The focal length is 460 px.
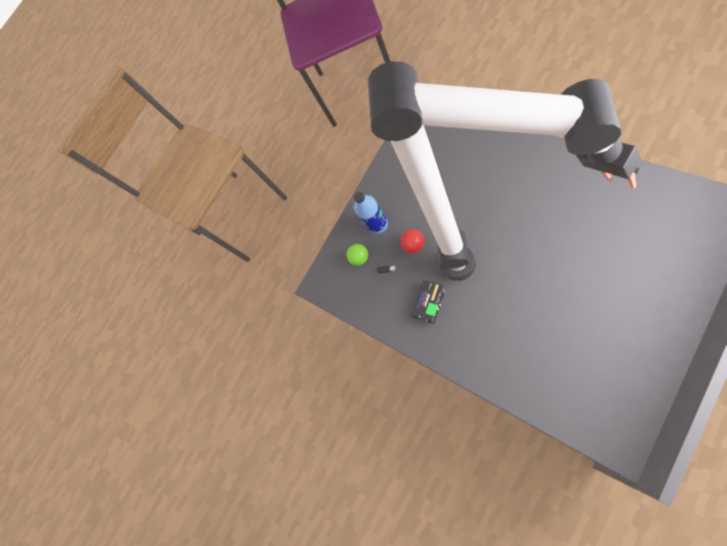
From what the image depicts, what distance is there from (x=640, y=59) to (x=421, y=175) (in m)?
1.88

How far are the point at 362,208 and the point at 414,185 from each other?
0.47 m

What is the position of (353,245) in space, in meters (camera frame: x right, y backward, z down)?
(-0.032, -1.406, -0.085)

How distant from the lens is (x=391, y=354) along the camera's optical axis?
200.6 centimetres

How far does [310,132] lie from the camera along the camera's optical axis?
2.54 metres

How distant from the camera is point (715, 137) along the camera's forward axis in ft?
6.14

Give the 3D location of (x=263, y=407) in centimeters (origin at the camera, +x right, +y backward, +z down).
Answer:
(-46.2, -211.3, 61.7)

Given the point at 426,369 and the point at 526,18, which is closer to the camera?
the point at 426,369

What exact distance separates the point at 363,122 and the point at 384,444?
5.277 feet

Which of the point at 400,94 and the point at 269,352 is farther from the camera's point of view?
the point at 269,352

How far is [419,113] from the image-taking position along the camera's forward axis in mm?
645

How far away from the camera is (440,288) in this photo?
129.5 cm

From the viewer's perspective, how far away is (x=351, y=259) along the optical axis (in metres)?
1.39

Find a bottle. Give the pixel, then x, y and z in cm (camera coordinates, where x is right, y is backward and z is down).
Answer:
(370, 213), at (2.0, -132.3, -17.2)

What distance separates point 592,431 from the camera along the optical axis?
1102mm

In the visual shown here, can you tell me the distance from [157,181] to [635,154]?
6.458 ft

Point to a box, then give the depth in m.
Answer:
(428, 301), 1.294 m

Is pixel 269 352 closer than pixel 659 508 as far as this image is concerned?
No

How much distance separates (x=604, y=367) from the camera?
1137 mm
